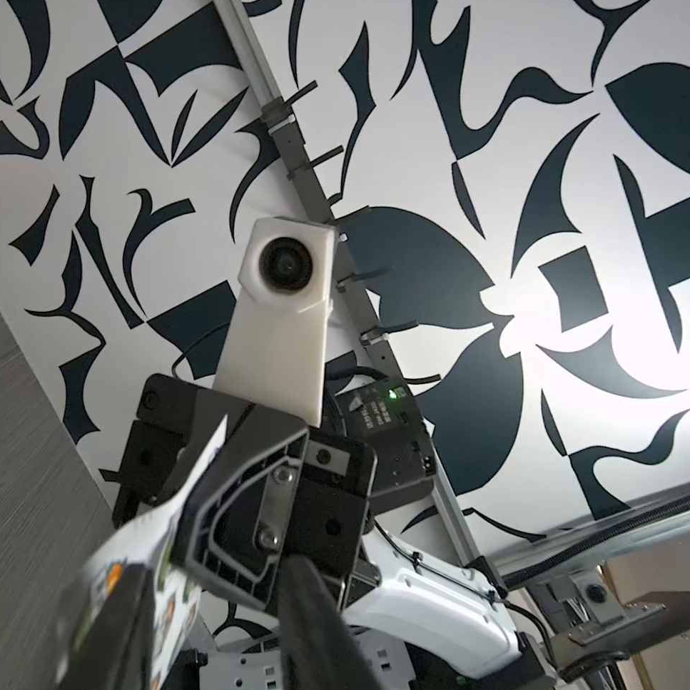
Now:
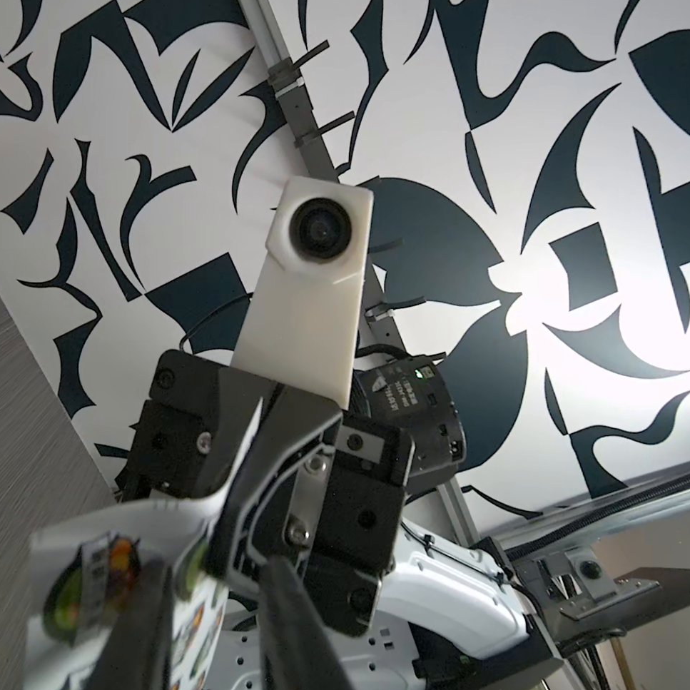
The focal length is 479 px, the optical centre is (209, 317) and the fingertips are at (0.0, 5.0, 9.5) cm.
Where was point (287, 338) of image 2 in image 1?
[261, 362]
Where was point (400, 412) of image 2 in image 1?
[374, 429]
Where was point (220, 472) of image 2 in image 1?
[183, 477]
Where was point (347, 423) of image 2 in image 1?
[314, 438]
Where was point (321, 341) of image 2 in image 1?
[291, 364]
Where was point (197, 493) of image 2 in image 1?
[165, 497]
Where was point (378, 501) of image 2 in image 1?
[343, 511]
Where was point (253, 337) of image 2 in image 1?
[231, 362]
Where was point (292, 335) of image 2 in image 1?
[265, 359]
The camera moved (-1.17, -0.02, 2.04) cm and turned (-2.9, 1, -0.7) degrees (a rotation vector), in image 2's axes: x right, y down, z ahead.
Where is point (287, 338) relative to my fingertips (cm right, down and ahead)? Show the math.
Same point in image 1: (261, 362)
Lens distortion: small
With the camera's turn undone = (261, 362) rotated by (2.9, -1, 0.7) degrees = (252, 338)
Parallax in x = 252 - 287 = -35 px
Pixels from centre = 252 - 209 = 43 px
Depth = (focal length * move right - pixels from centre * move ahead) / parallax = (479 * (-1.17) - 43 * 2.04) / (-35) = (-560.43 - 87.72) / (-35) = -648.15 / (-35) = 18.5 cm
Right of the camera = (x - centre x) * depth / focal length = (287 - 209) * 18.5 / 479 = 3.0 cm
Down from the camera = (y - centre y) * depth / focal length = (338 - 317) * 18.5 / 479 = 0.8 cm
Offset = (right, down, depth) - fingertips = (3.0, 0.8, 18.5) - (0.0, 5.0, 9.5) = (3.0, -4.2, 9.0) cm
Between the fingers? no
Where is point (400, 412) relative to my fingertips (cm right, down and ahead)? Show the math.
Same point in image 1: (374, 429)
Lens distortion: small
With the camera's turn undone = (374, 429) rotated by (2.9, -1, 0.7) degrees = (362, 405)
Parallax in x = 362 - 400 = -38 px
Pixels from centre = 362 - 209 = 153 px
Depth = (focal length * move right - pixels from centre * move ahead) / parallax = (479 * (-1.17) - 153 * 2.04) / (-38) = (-560.43 - 312.12) / (-38) = -872.55 / (-38) = 23.0 cm
Right of the camera ~ 9.2 cm
Down from the camera ~ 4.2 cm
Offset = (right, down, depth) - fingertips = (9.2, 4.2, 23.0) - (0.0, 5.0, 9.5) = (9.2, -0.8, 13.5) cm
Between the fingers? no
